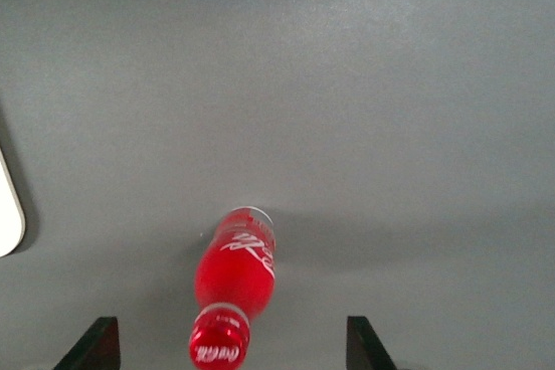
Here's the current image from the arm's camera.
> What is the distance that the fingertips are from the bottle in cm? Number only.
5.7
